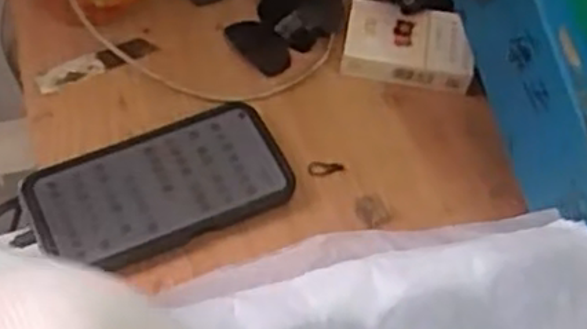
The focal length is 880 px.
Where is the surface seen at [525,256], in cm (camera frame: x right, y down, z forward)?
(10.7, 4.3, 42.3)

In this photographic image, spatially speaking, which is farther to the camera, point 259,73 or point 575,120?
point 259,73

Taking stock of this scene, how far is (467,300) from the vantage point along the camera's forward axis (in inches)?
16.17

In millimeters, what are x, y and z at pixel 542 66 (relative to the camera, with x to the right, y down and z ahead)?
(138, -54, 512)

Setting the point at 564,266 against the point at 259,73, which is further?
the point at 259,73

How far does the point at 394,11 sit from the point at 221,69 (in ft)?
0.431

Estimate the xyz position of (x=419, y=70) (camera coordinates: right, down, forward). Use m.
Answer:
(0.086, -0.065, 0.624)

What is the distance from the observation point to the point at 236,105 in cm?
60.3

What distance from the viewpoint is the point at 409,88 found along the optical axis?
0.634 meters

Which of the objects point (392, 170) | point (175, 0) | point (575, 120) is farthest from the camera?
point (175, 0)

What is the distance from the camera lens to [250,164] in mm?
579

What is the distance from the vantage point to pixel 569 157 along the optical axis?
512 millimetres

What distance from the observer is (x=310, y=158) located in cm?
59.2

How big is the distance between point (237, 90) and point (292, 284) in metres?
0.243

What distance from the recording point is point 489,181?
60.9 cm

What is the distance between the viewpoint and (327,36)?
658 millimetres

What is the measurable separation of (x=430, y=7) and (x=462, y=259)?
286 millimetres

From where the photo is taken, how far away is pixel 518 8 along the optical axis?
0.525 m

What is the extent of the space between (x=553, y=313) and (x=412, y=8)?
0.974 feet

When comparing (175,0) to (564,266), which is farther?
(175,0)

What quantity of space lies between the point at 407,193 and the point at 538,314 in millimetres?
190

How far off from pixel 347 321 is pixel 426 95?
0.272m

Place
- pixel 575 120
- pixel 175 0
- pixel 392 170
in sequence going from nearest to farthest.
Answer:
pixel 575 120 < pixel 392 170 < pixel 175 0
